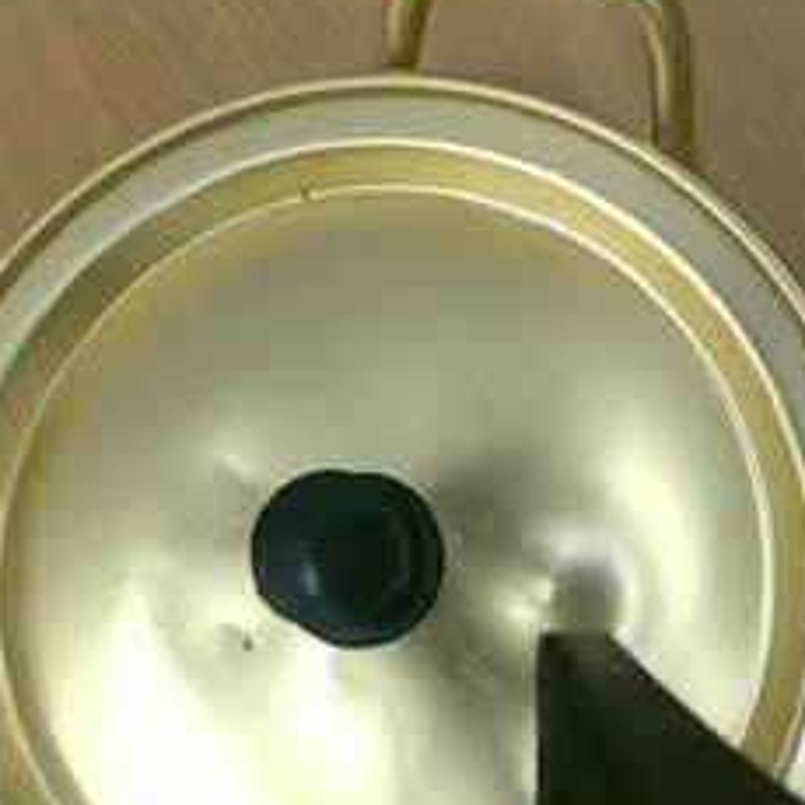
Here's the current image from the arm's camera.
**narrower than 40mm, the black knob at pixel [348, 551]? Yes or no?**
Yes

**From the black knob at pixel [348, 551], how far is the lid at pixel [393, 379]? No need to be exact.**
Approx. 43mm

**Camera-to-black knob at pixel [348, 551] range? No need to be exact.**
Approx. 194mm

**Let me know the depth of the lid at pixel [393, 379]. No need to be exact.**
Approx. 229mm

